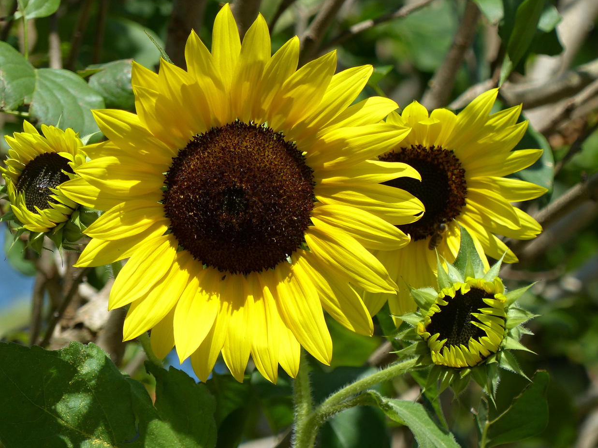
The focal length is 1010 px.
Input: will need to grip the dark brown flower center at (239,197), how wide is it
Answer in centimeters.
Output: Roughly 6.0cm
